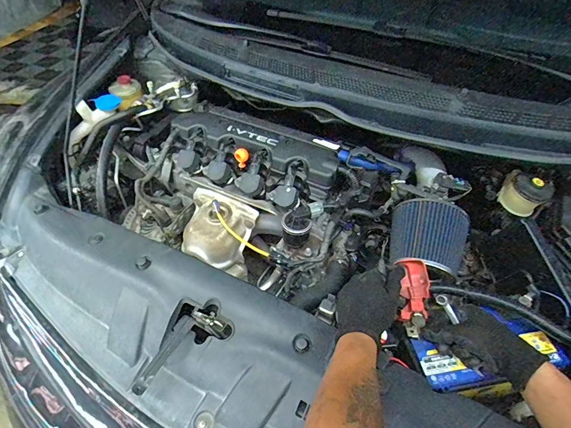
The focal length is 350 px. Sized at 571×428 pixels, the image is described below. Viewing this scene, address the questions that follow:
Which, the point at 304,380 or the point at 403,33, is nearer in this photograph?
the point at 304,380

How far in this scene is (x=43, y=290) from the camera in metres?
0.691

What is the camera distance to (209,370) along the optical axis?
0.559 m

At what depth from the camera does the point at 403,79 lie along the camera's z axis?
722 mm

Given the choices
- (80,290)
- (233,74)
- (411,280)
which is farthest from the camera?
(233,74)

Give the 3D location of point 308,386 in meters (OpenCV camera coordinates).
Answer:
(0.035, 0.257, 0.525)

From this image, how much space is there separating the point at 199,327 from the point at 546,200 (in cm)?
67.5

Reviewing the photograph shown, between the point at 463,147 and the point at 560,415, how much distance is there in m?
0.431

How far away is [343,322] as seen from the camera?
1.832ft

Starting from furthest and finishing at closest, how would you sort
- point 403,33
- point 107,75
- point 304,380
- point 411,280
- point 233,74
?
1. point 107,75
2. point 233,74
3. point 403,33
4. point 411,280
5. point 304,380

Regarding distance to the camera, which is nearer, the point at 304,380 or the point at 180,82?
the point at 304,380

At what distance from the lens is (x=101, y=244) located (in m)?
0.689

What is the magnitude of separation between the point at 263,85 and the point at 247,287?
1.557ft

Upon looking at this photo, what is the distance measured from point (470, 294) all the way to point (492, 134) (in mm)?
300

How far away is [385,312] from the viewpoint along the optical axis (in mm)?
540

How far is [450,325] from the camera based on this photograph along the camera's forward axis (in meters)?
0.538

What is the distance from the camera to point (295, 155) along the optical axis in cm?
76.6

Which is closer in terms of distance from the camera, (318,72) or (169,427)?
(169,427)

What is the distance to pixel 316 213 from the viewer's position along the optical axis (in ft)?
2.275

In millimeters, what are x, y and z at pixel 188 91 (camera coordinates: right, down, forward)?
(-292, -368, 1056)

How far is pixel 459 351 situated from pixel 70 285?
27.24 inches

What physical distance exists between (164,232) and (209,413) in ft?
1.403

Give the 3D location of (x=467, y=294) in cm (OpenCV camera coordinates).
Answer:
(30.2, 13.4, 58.4)
